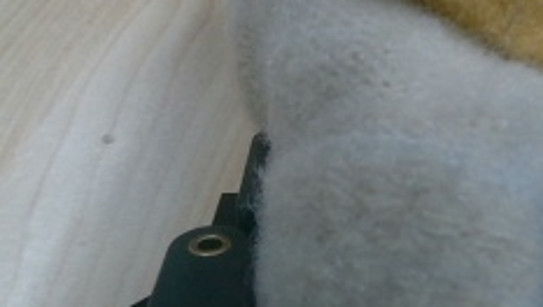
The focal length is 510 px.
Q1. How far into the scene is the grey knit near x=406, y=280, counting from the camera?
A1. 6 cm

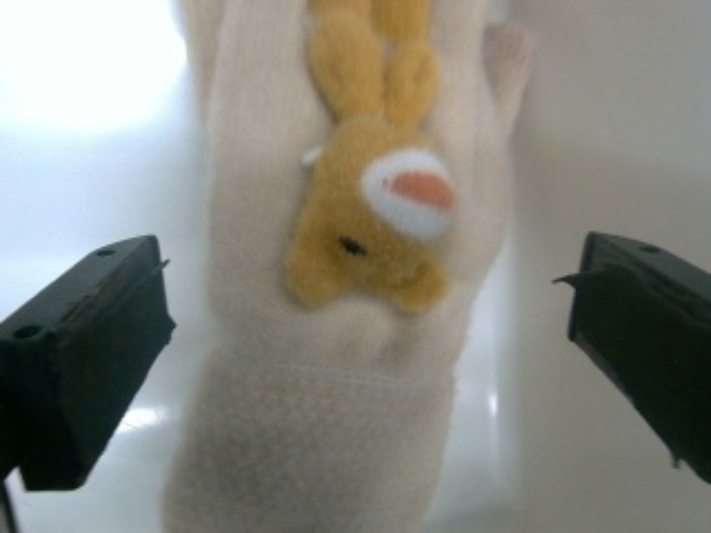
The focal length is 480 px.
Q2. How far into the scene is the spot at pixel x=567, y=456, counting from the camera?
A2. 19 cm

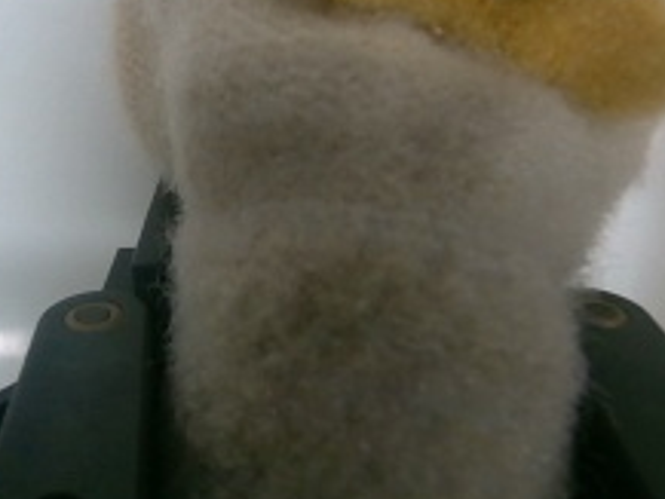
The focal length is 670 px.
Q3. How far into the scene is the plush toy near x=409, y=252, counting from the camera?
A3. 7 cm

